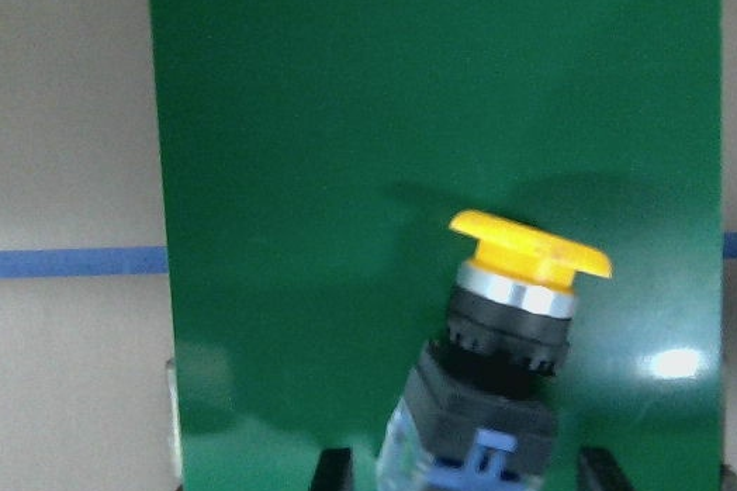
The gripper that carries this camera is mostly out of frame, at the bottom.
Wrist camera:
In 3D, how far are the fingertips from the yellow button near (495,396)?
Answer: Approx. 0.9 inches.
